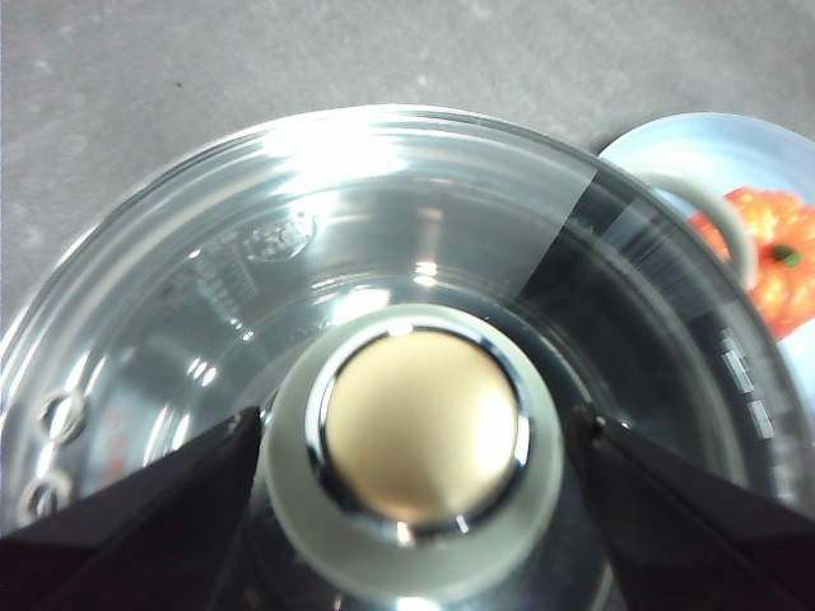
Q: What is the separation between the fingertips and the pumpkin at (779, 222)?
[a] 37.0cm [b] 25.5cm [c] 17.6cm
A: b
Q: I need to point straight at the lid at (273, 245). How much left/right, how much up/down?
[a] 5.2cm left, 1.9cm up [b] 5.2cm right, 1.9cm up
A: a
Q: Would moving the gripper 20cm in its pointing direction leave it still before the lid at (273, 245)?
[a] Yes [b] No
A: b
